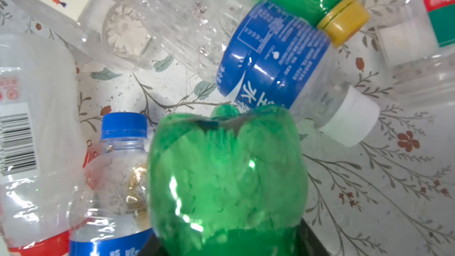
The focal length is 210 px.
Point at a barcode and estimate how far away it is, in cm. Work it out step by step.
Pixel: (17, 156)
Endpoints: (9, 115), (19, 173)
Span in pixels = sqrt((19 - 9)**2 + (173 - 115)**2) = 59 px
Actual span ~ 3.5 cm
Depth = focal length * actual span / span in pixels = 210 * 3.5 / 59 = 12.5 cm
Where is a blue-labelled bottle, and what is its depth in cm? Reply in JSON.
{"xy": [111, 231], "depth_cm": 11.7}
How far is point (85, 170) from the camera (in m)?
0.140
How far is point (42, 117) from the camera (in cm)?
13.8
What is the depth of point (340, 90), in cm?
11.6
